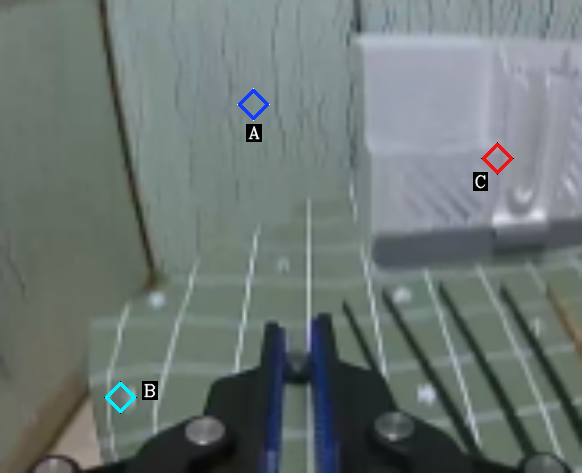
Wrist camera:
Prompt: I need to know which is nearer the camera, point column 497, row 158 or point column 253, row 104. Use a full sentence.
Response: Checking point column 497, row 158 against point column 253, row 104, the one with less depth is point column 497, row 158.

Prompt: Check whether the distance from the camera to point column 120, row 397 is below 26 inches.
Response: yep

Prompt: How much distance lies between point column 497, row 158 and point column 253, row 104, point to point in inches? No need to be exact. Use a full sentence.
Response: The distance of point column 497, row 158 from point column 253, row 104 is about 20 inches.

